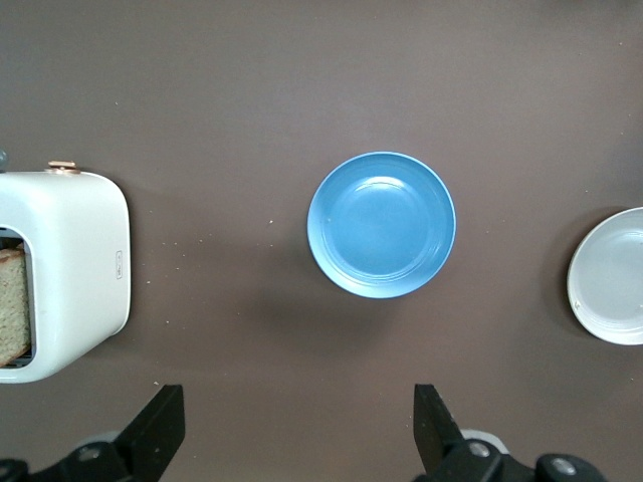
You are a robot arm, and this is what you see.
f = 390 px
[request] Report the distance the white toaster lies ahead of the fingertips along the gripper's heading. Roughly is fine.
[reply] 254 mm
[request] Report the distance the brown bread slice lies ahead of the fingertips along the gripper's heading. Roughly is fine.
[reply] 222 mm
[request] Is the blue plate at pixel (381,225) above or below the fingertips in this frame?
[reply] Above
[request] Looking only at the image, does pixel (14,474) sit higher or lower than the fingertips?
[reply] Lower
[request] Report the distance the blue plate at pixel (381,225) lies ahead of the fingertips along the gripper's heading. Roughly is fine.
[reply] 384 mm
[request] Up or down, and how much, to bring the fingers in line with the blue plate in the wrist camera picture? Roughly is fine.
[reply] Up by 56 mm
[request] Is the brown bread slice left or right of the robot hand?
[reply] Left
